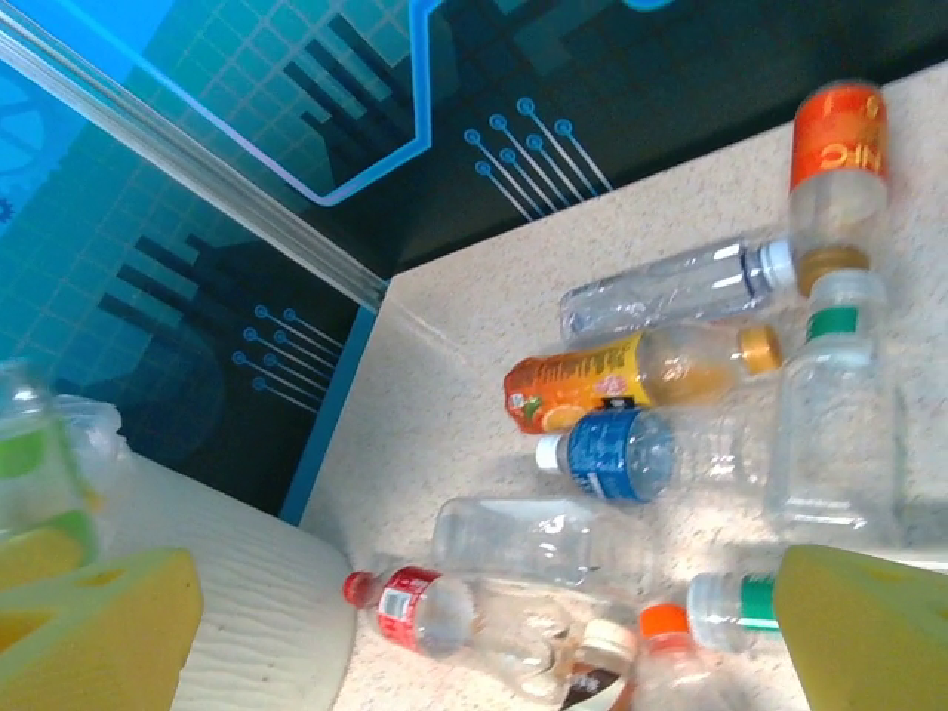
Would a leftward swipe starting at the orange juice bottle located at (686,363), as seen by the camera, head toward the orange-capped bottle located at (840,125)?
no
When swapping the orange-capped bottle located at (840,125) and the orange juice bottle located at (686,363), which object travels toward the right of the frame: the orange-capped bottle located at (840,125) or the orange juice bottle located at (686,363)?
the orange juice bottle
